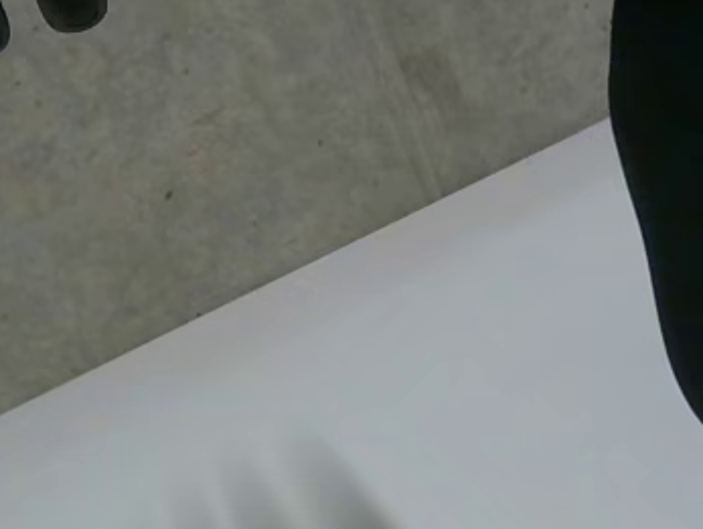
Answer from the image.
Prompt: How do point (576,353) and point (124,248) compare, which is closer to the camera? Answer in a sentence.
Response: From the camera's viewpoint, the closer of point (576,353) and point (124,248) is point (576,353).

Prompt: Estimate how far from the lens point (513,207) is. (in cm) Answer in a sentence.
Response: The range from the camera to point (513,207) is 60 cm.

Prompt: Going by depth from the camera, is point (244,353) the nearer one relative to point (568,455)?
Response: no

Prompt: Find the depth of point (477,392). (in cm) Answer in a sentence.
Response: From the lens, point (477,392) is about 36 cm away.

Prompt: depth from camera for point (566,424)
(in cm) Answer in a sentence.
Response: The camera depth at point (566,424) is 31 cm.

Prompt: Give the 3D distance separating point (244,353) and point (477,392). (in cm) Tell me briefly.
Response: Straight-line distance, point (244,353) to point (477,392): 21 cm.

